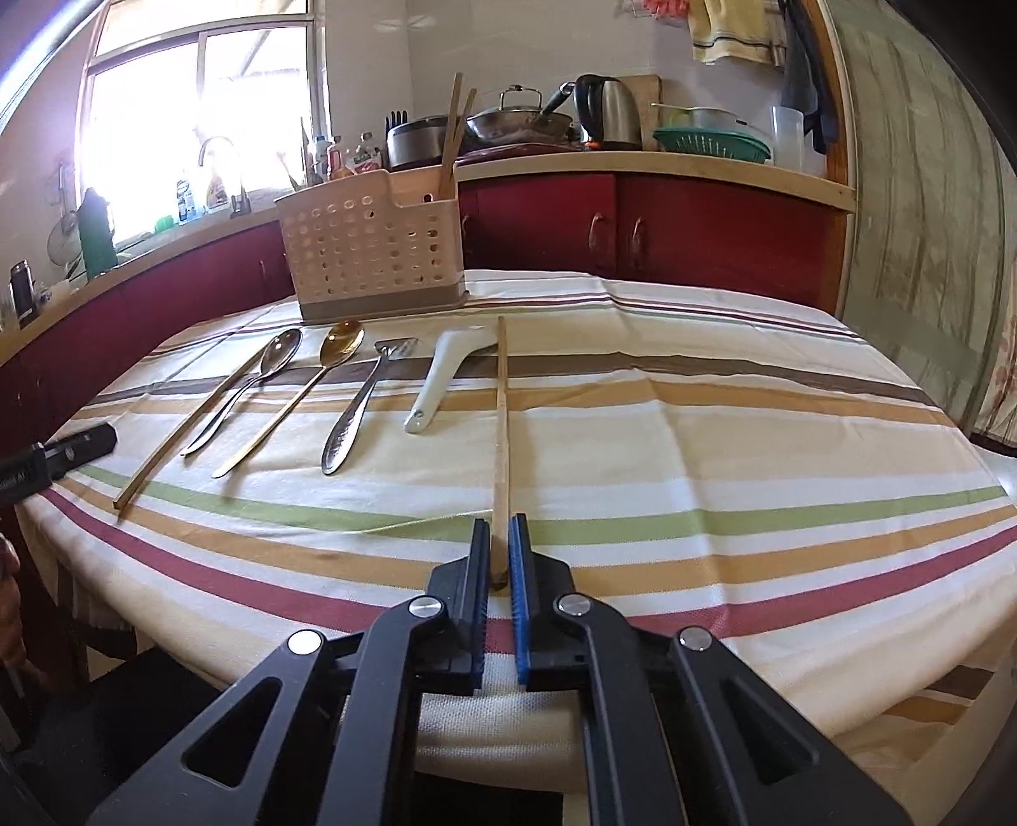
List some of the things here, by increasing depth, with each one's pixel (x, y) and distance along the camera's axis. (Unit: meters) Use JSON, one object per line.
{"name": "silver fork", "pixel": [338, 445], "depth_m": 0.184}
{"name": "white ceramic spoon", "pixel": [453, 345], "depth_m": 0.237}
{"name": "gold spoon", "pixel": [341, 342], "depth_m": 0.275}
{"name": "silver spoon", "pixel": [281, 349], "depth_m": 0.280}
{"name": "pink plastic basket", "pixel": [377, 243], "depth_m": 0.317}
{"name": "green plastic basket", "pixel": [726, 144], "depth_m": 0.557}
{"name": "silver cooking pot", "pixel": [501, 125], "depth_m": 0.809}
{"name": "silver cooking pot", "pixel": [418, 143], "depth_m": 0.942}

